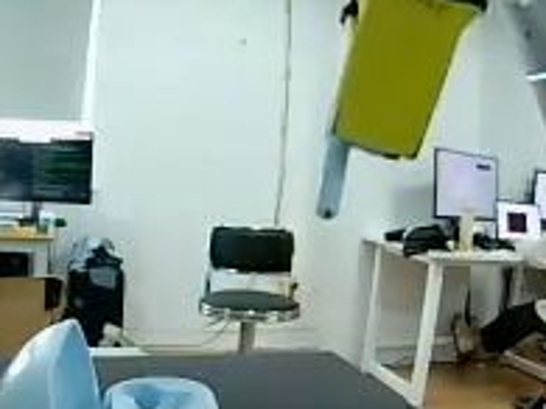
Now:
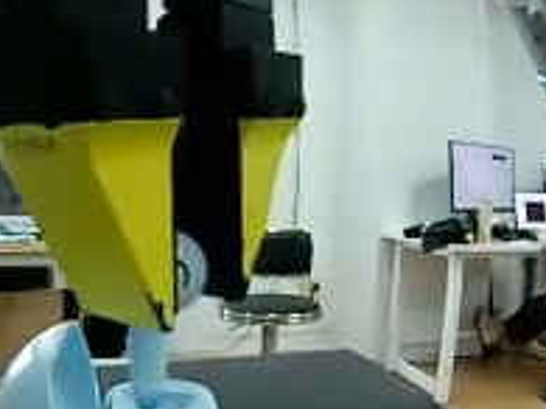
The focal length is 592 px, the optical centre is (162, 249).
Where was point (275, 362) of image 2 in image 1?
[257, 360]
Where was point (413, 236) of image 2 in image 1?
[394, 240]
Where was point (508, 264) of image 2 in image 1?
[487, 273]
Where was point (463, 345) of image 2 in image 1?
[439, 351]
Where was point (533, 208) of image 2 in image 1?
[515, 219]
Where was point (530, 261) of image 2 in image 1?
[509, 271]
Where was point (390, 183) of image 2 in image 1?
[374, 186]
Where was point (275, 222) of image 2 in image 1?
[257, 219]
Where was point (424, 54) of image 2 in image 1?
hidden
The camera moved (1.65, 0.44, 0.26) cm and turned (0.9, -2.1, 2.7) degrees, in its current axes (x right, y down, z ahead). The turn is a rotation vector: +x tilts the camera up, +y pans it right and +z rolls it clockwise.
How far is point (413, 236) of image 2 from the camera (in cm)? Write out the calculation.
In image 1: (394, 240)
Lens distortion: too large to triangulate
Estimated depth ≈ 259.2 cm
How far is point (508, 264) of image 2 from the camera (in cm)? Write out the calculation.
In image 1: (487, 273)
Lens distortion: too large to triangulate
Estimated depth ≈ 309.8 cm
